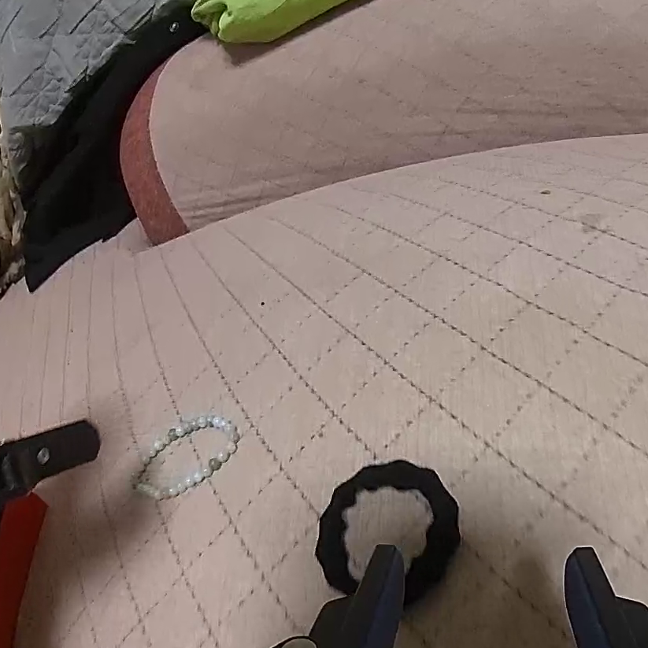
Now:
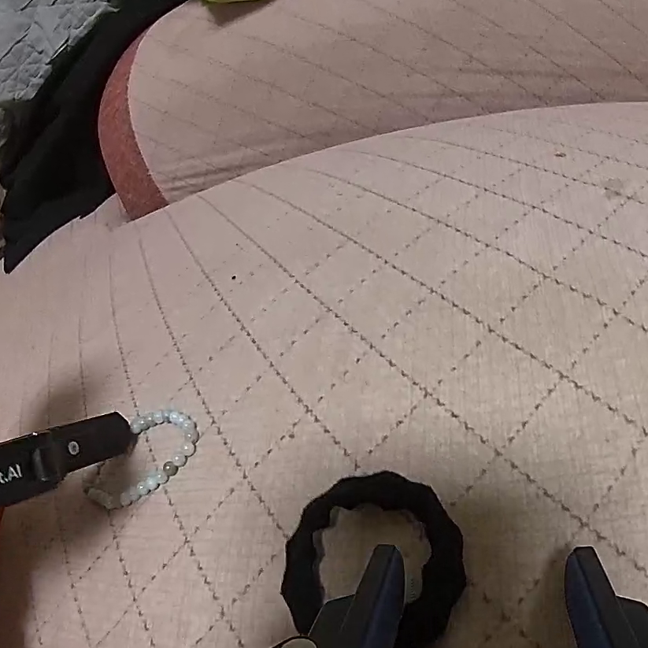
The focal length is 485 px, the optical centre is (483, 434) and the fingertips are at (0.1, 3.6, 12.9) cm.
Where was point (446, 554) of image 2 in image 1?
[445, 523]
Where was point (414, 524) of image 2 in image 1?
[421, 501]
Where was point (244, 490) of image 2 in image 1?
[281, 480]
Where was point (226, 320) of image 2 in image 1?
[258, 340]
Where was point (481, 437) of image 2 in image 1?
[474, 433]
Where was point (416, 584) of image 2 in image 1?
[420, 544]
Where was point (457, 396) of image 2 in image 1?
[456, 401]
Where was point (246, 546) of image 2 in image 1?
[283, 523]
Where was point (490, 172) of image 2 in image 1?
[484, 210]
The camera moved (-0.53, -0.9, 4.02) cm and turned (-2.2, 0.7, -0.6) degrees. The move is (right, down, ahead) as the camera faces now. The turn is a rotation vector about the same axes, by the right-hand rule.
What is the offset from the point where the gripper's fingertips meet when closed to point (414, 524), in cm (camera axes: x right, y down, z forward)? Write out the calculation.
In image 1: (421, 501)
Lens distortion: small
With the camera's turn undone = (421, 501) rotated by (2.2, -0.7, 0.6) degrees = (415, 482)
Parallax in y = 482 - 524 = -42 px
Pixels from centre = 482 - 434 = 48 px
Depth = (focal length · move down - pixels from centre · move ahead) / parallax = (485 · (-0.9) - 48 · 4.02) / (-42) = (-436.5 - 192.96) / (-42) = -629.46 / (-42) = 15.0 cm
Right of the camera = (x - centre x) · depth / focal length = (414 - 483) · 15.0 / 485 = -2.1 cm
Down from the camera = (y - centre y) · depth / focal length = (524 - 434) · 15.0 / 485 = 2.8 cm
Offset = (right, down, depth) - fingertips = (-2.1, 2.8, 15.0) - (0.1, 3.6, 12.9) = (-2.2, -0.8, 2.1) cm
Between the fingers? no
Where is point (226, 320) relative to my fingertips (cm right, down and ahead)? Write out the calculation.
In image 1: (258, 340)
Lens distortion: too large to triangulate
Depth by eye ≈ 21.2 cm
Right of the camera ≈ -12.8 cm
Down from the camera ≈ -5.7 cm
Offset = (right, down, depth) - fingertips = (-12.8, -5.7, 21.2) - (0.1, 3.6, 12.9) = (-12.9, -9.3, 8.3) cm
Between the fingers? no
